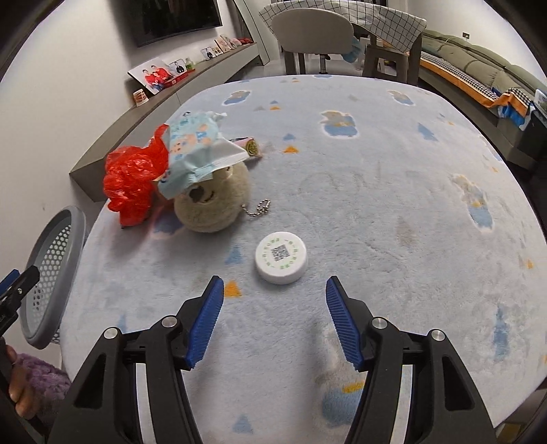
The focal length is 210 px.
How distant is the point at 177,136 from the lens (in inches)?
5.77

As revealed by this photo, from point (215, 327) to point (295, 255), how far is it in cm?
7.9

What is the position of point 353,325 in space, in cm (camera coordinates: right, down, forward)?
(3.3, 3.8, 7.7)

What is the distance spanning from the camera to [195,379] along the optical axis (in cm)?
11.7

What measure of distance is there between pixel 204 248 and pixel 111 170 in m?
0.130

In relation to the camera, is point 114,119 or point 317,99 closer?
point 317,99

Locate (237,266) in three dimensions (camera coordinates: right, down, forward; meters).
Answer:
(-0.030, 0.026, 0.164)

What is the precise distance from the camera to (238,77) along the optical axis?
184.7 centimetres

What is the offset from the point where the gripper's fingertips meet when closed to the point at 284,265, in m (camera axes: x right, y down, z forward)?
(0.006, -0.014, 0.017)

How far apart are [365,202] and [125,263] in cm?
24.8

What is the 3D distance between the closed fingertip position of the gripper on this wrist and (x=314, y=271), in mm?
39

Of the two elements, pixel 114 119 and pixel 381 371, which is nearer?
pixel 381 371

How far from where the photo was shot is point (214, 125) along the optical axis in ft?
0.480

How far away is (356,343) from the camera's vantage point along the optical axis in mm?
68

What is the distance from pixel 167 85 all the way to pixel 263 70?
1.790 meters

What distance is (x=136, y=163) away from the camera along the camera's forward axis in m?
0.166

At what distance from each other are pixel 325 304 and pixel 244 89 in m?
0.470

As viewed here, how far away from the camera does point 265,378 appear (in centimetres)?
11.5

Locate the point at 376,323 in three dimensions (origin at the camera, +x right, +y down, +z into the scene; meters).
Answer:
(0.041, 0.037, 0.072)

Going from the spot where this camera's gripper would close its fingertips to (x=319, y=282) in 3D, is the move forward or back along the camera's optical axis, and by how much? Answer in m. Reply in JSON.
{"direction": "forward", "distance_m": 0.019}

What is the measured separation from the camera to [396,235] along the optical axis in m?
0.159

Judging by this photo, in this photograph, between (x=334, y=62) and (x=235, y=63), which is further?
(x=334, y=62)

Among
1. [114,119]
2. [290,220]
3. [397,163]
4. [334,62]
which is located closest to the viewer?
[290,220]

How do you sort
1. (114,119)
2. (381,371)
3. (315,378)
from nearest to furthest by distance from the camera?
(381,371) < (315,378) < (114,119)

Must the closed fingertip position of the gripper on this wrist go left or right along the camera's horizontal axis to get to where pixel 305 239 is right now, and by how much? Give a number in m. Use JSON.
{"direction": "right", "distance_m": 0.024}

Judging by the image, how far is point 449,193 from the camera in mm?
174

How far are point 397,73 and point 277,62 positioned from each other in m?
2.194
